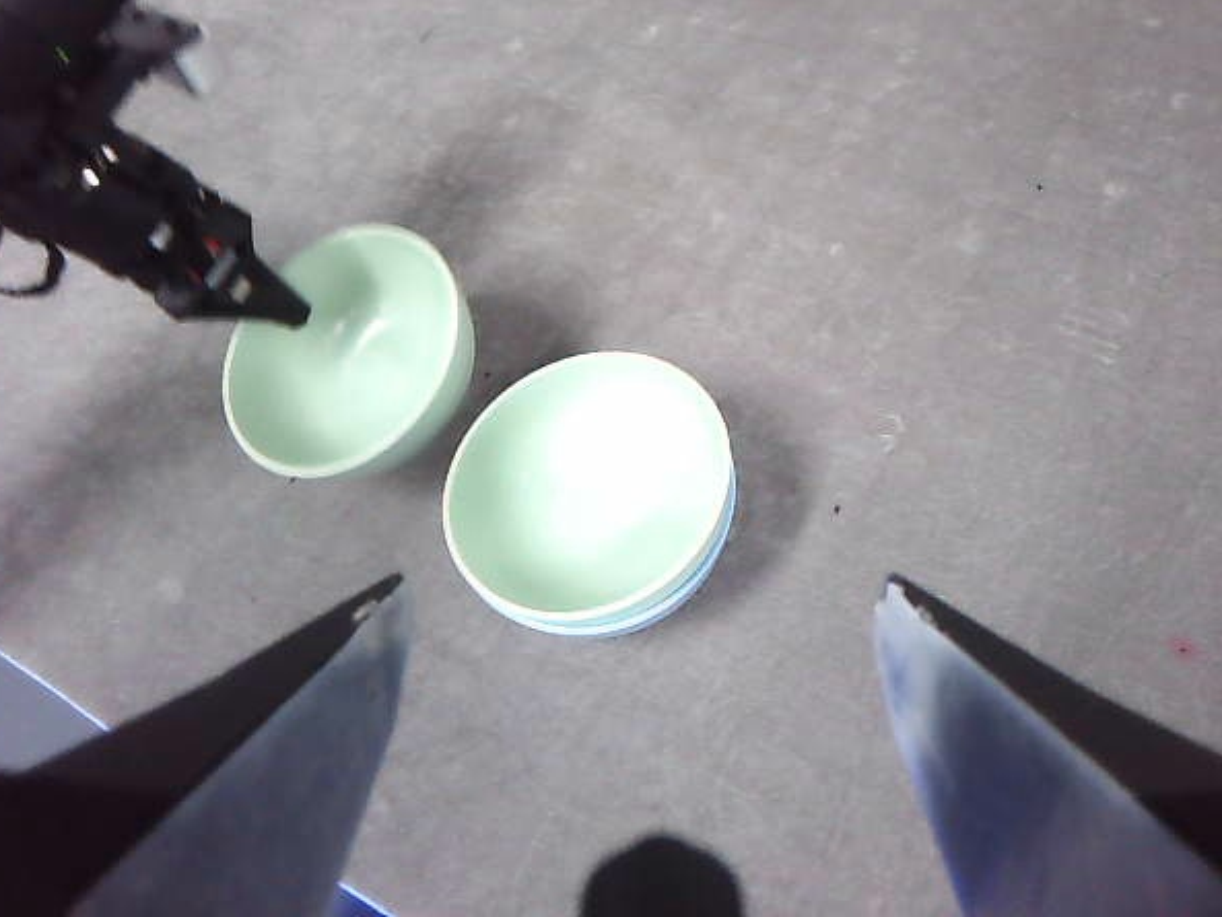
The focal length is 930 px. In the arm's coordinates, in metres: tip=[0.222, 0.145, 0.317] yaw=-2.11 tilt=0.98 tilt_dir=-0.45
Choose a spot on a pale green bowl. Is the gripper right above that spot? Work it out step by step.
Pale green bowl: at (349, 392)
Where the gripper would land: (726, 889)
Gap right in the image ≈ -0.205 m
Gap up in the image ≈ 0.255 m
Image right, in the arm's axes = (cos(yaw), sin(yaw)) = (cos(-2.11), sin(-2.11)) = (-0.513, -0.858)
Image up, in the arm's axes = (-sin(yaw), cos(yaw)) = (0.858, -0.513)
Move = gap right × image right + gap up × image up = -0.205 × (-0.513, -0.858) + 0.255 × (0.858, -0.513) = (0.324, 0.045) m
Goal = tip + move = (0.222, 0.145) + (0.324, 0.045) = (0.546, 0.190) m
Length of the move = √(0.324² + 0.045²) = 0.327 m
Lined up (within 0.02 m)? 0.327 ≥ 0.02, so no
